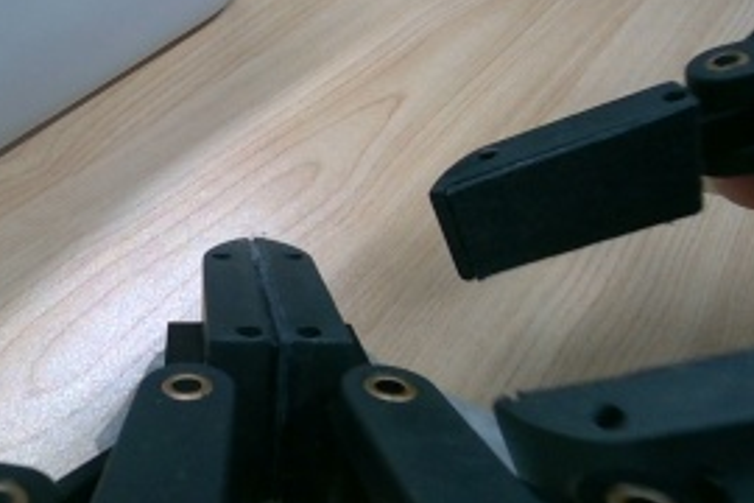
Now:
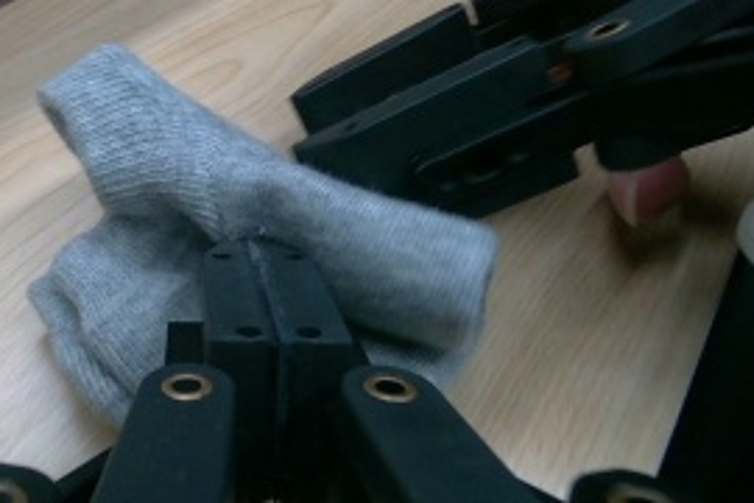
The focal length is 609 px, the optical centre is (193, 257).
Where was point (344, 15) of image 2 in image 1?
[416, 108]
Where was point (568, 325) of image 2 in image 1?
hidden
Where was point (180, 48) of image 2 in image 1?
[257, 150]
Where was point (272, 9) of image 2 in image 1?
[343, 104]
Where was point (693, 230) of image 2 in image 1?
out of view
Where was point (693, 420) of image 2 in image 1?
out of view
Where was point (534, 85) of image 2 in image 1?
moved
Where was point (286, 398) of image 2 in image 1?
on the gripper
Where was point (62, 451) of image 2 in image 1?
out of view
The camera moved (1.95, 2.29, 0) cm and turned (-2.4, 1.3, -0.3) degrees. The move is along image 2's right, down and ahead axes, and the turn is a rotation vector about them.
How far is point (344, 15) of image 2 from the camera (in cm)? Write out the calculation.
Match in image 1: (416, 108)
Lens distortion: small
With the camera's turn undone = (416, 108) rotated by (2.4, -1.3, 0.3) degrees = (404, 83)
Parallax in y = 83 - 15 = 68 px
Pixels from centre = 83 - 257 = -174 px
Depth = (focal length * move down - pixels from centre * move ahead) / parallax = (609 * 2.29 - (-174) * 0) / 68 = (1394.61 - 0) / 68 = 1394.61 / 68 = 20.5 cm
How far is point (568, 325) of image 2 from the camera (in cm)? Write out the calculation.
Match in image 1: hidden, so can't triangulate
Depth ~ 13.3 cm
